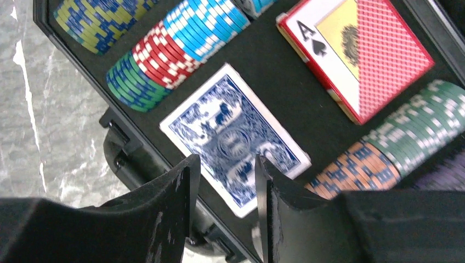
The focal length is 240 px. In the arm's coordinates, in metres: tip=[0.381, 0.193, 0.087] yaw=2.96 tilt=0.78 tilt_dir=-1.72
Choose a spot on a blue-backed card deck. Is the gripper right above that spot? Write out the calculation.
Blue-backed card deck: pixel (221, 126)
Where the gripper would land: (229, 154)
Gap right in the image ≈ -0.006 m
Gap up in the image ≈ 0.020 m
Image right, in the arm's axes = (cos(yaw), sin(yaw)) = (cos(2.96), sin(2.96)) = (-0.984, 0.181)
Image up, in the arm's axes = (-sin(yaw), cos(yaw)) = (-0.181, -0.984)
Move = gap right × image right + gap up × image up = -0.006 × (-0.984, 0.181) + 0.020 × (-0.181, -0.984) = (0.002, -0.021) m
New position = tip + move = (0.381, 0.193) + (0.002, -0.021) = (0.383, 0.172) m
Length of the move = √(0.002² + (-0.021)²) = 0.021 m
Lined up (within 0.02 m)? 0.021 ≥ 0.02, so no
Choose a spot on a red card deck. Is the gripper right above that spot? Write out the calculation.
Red card deck: pixel (354, 41)
Where the gripper would land: (229, 154)
Gap right in the image ≈ 0.083 m
Gap up in the image ≈ 0.077 m
Image right, in the arm's axes = (cos(yaw), sin(yaw)) = (cos(2.96), sin(2.96)) = (-0.984, 0.181)
Image up, in the arm's axes = (-sin(yaw), cos(yaw)) = (-0.181, -0.984)
Move = gap right × image right + gap up × image up = 0.083 × (-0.984, 0.181) + 0.077 × (-0.181, -0.984) = (-0.096, -0.061) m
New position = tip + move = (0.381, 0.193) + (-0.096, -0.061) = (0.285, 0.132) m
Length of the move = √((-0.096)² + (-0.061)²) = 0.114 m
Lined up (within 0.02 m)? 0.114 ≥ 0.02, so no
